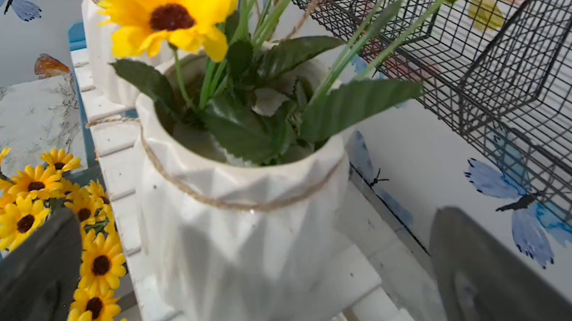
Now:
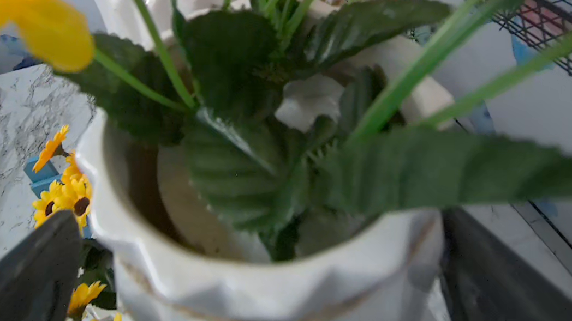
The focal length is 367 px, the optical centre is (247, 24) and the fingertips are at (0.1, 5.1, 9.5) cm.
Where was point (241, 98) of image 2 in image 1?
[234, 97]
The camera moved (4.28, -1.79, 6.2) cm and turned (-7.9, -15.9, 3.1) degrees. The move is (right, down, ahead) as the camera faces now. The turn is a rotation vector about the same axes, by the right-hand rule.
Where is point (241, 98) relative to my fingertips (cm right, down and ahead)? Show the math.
Match in image 1: (234, 97)
Lens distortion: small
With the camera's turn undone = (234, 97) rotated by (7.9, 15.9, -3.1) degrees = (340, 44)
Disparity in x = 340 - 241 = 99 px
Pixels from centre = 340 - 247 = 93 px
Depth = (focal length * move right - pixels from centre * move ahead) / disparity = (367 * 4.28 - 93 * 6.2) / 99 = (1570.76 - 576.6) / 99 = 994.16 / 99 = 10.0 cm
Right of the camera = (x - centre x) * depth / focal length = (241 - 247) * 10.0 / 367 = -0.2 cm
Down from the camera = (y - centre y) * depth / focal length = (98 - 24) * 10.0 / 367 = 2.0 cm
From the fingertips = (right, down, depth) - fingertips = (-0.2, 2.0, 10.0) - (0.1, 5.1, 9.5) = (-0.3, -3.1, 0.5) cm
Between the fingers? no
